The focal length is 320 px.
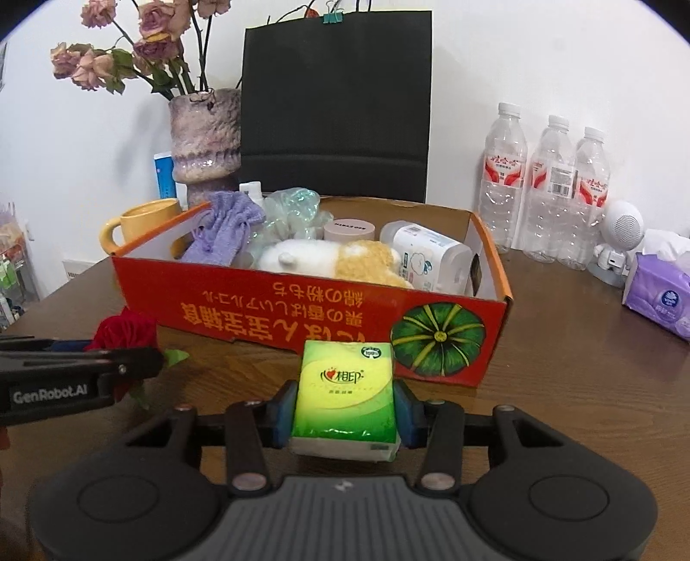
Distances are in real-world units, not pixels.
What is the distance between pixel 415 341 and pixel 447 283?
0.095m

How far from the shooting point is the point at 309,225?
326mm

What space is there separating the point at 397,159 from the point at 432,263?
0.160 meters

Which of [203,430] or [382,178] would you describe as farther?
[382,178]

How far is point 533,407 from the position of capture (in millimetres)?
191

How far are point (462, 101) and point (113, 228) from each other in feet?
1.815

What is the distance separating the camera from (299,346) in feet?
0.743

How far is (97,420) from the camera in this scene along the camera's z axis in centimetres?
16.8

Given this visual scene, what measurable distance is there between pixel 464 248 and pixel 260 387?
0.200m

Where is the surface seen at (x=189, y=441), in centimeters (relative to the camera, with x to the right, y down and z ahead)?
(-4.0, 3.4, 7.1)

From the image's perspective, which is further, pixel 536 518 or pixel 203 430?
pixel 203 430

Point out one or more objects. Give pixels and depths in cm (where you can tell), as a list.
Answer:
- box (302, 316): 21.0 cm
- green tissue pack (345, 388): 13.7 cm
- purple tissue pack (660, 297)
- wipes pack (426, 259): 26.8 cm

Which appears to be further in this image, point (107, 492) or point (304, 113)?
point (304, 113)

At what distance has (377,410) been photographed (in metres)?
0.129

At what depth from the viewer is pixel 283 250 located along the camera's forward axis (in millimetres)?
256

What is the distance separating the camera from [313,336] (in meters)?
0.217

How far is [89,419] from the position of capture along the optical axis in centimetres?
16.7

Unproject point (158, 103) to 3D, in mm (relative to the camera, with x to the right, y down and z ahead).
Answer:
(-396, -442, 489)
